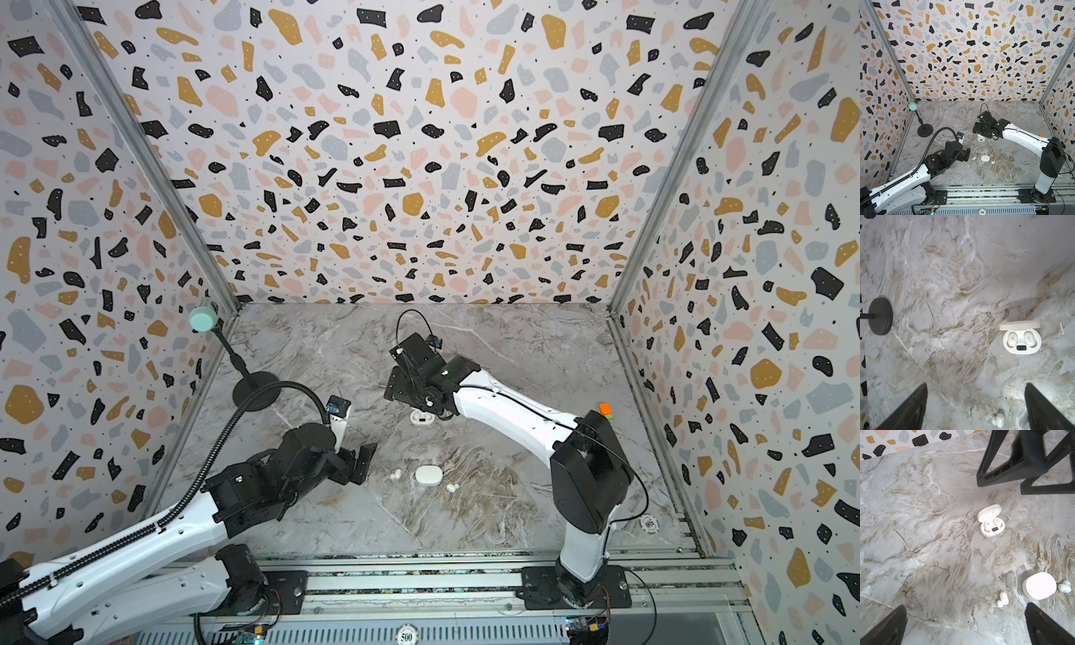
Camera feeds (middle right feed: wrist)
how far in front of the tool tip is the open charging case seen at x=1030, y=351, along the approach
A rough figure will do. 4 in
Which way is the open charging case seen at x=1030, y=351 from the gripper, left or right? Right
